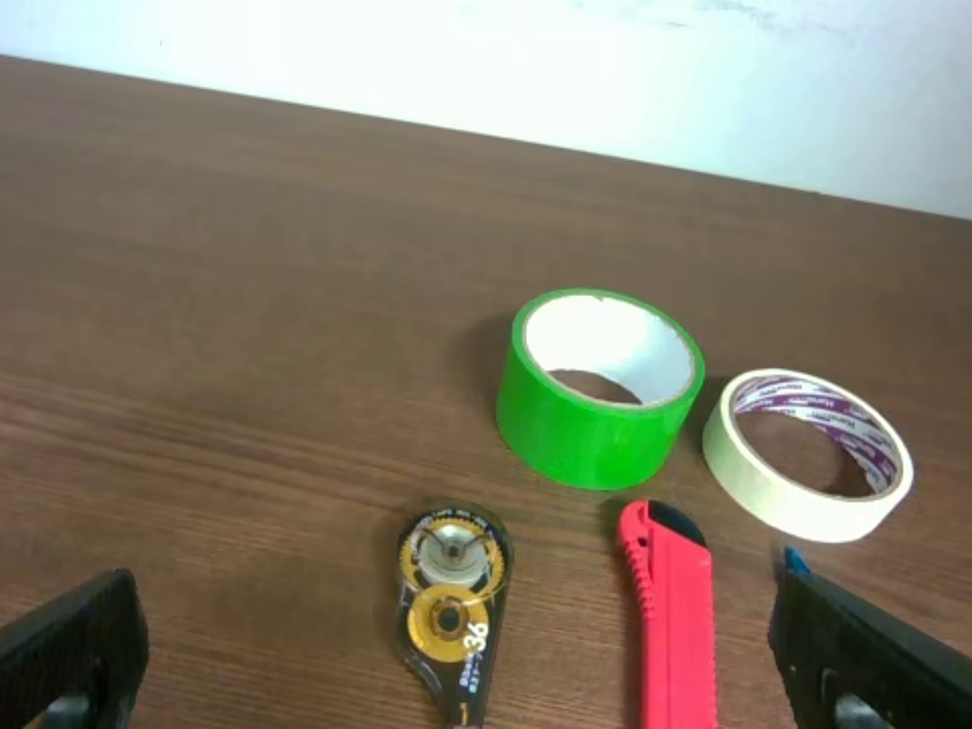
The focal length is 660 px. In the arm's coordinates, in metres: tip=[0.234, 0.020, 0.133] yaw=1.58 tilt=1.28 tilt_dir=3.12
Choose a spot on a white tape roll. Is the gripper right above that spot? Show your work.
White tape roll: pixel (823, 517)
Spot straight below the gripper: below the picture
Gap right in the picture ≈ 0.171 m
Gap up in the picture ≈ 0.122 m
Picture right, in the arm's axes = (cos(yaw), sin(yaw)) = (cos(1.58), sin(1.58)) = (-0.009, 1.000)
Picture up, in the arm's axes = (-sin(yaw), cos(yaw)) = (-1.000, -0.009)
Move = gap right × picture right + gap up × picture up = 0.171 × (-0.009, 1.000) + 0.122 × (-1.000, -0.009) = (-0.124, 0.170) m
New position = tip + move = (0.234, 0.020) + (-0.124, 0.170) = (0.110, 0.190) m
Distance to move = √((-0.124)² + 0.170²) = 0.210 m
Lined up (within 0.02 m)? 0.210 ≥ 0.02, so no
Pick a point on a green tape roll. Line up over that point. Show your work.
Green tape roll: pixel (594, 442)
Spot straight below the gripper: below the picture
Gap right in the picture ≈ 0.068 m
Gap up in the picture ≈ 0.140 m
Picture right, in the arm's axes = (cos(yaw), sin(yaw)) = (cos(1.58), sin(1.58)) = (-0.009, 1.000)
Picture up, in the arm's axes = (-sin(yaw), cos(yaw)) = (-1.000, -0.009)
Move = gap right × picture right + gap up × picture up = 0.068 × (-0.009, 1.000) + 0.140 × (-1.000, -0.009) = (-0.141, 0.067) m
New position = tip + move = (0.234, 0.020) + (-0.141, 0.067) = (0.093, 0.087) m
Distance to move = √((-0.141)² + 0.067²) = 0.156 m
Lined up before moving (within 0.02 m)? 0.156 ≥ 0.02, so no
